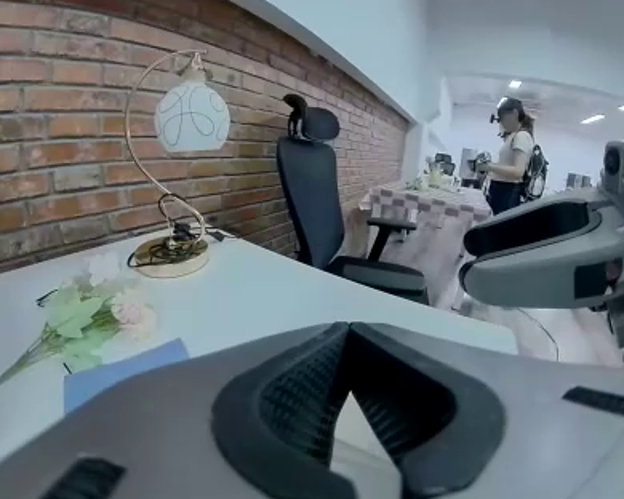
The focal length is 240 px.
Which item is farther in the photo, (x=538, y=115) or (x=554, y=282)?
(x=538, y=115)

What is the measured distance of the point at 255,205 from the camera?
3.004ft

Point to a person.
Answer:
[519,154]

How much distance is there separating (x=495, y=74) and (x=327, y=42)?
240.2cm

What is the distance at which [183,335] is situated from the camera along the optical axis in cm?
30.5

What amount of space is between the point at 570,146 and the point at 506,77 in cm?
318.7

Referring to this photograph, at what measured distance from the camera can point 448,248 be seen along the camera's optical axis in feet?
8.281

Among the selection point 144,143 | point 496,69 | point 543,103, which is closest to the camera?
point 144,143

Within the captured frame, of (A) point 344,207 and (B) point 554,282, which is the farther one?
(A) point 344,207

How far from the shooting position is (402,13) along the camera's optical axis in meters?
1.218

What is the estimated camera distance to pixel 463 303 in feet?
5.226

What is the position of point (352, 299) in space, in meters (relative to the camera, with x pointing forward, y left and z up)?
(0.406, -0.067, -0.086)

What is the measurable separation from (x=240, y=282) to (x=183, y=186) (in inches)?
16.09

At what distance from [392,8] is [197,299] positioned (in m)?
1.949

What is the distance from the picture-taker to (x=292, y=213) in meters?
0.756

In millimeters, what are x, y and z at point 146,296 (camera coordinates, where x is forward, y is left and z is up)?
(366, 268, -82)

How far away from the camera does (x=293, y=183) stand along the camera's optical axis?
72.7 cm

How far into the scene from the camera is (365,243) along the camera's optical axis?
2113mm
